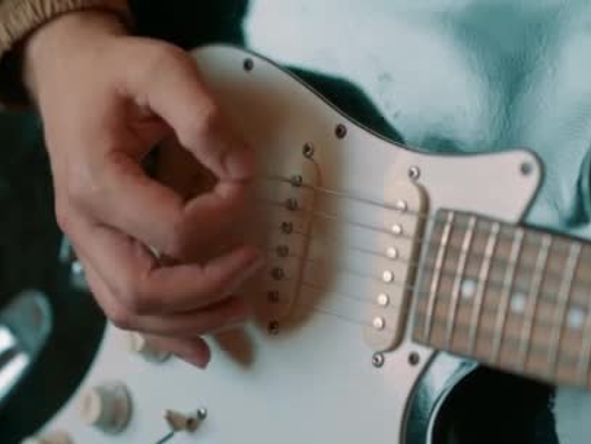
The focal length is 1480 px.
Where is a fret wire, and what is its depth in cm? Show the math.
Location: (533, 298)
Edges: (520, 367), (546, 234)
Size in the image = √((546 - 520)² + (367 - 234)²) = 136 px
True size ≈ 5.5 cm
Depth = focal length · true size / size in the image = 1480 · 5.5 / 136 = 59.9 cm
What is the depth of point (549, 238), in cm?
60.1
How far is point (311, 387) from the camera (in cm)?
67.5
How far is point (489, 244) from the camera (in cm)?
61.5
